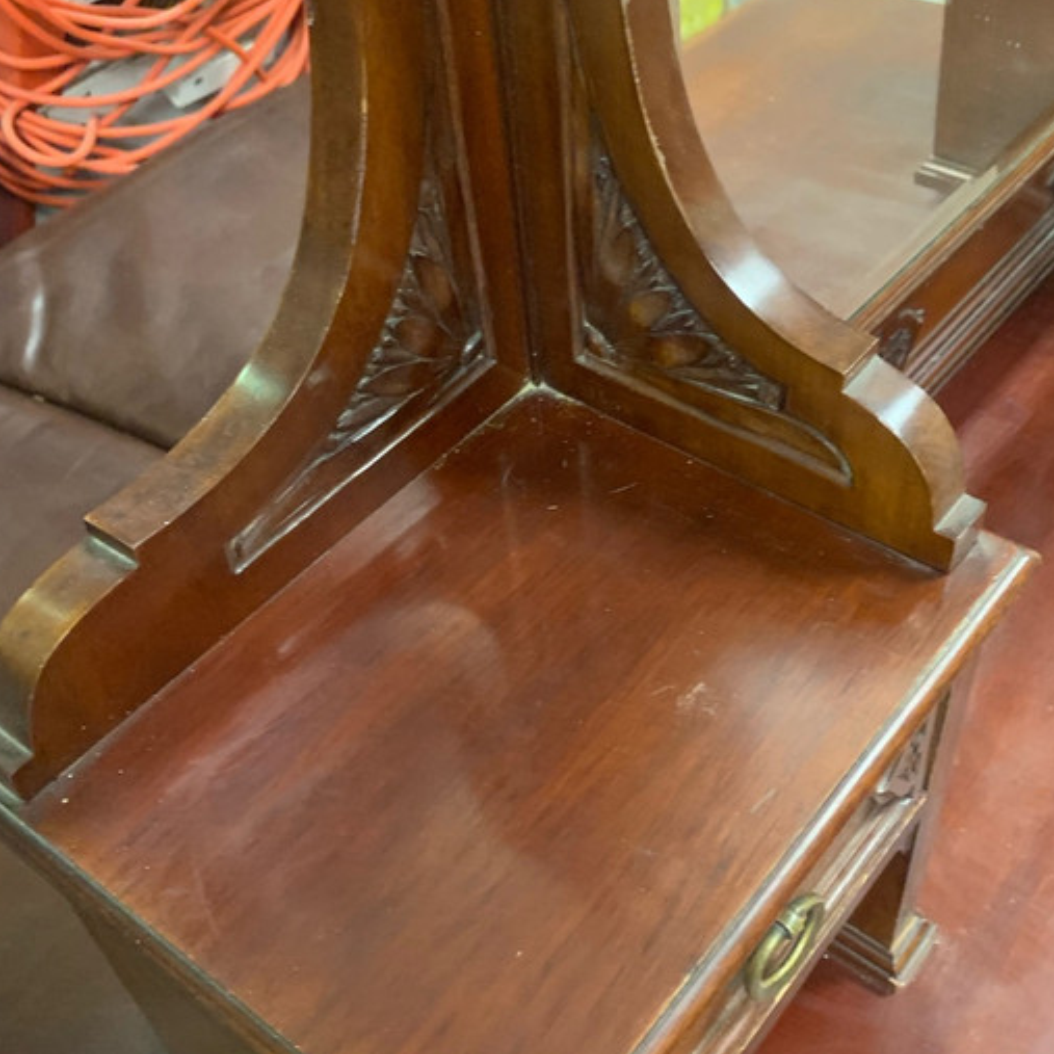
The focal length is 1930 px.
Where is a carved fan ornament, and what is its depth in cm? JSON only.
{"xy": [400, 356], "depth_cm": 61.6}
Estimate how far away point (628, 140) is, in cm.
59.1
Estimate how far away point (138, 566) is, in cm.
55.3
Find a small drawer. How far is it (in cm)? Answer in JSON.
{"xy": [761, 986], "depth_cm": 58.5}
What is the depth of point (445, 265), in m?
0.62
